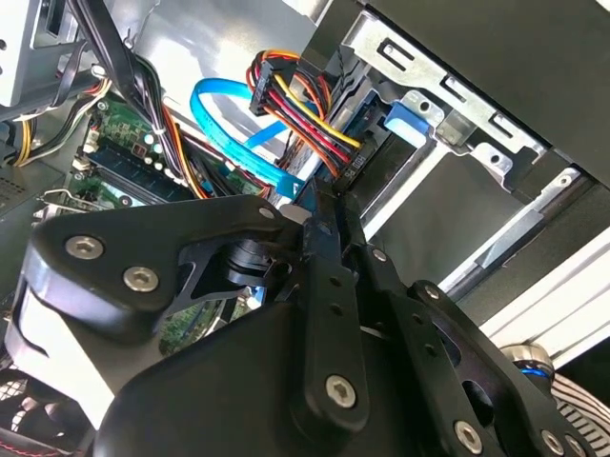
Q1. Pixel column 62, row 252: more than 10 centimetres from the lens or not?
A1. No

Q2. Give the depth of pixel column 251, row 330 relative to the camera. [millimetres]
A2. 78 millimetres

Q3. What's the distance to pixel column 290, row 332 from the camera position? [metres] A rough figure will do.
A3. 0.08 metres

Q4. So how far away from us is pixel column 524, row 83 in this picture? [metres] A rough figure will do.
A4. 0.12 metres

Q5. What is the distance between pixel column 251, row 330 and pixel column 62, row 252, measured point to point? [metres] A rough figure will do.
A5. 0.04 metres

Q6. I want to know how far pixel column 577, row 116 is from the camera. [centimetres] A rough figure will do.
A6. 12 centimetres

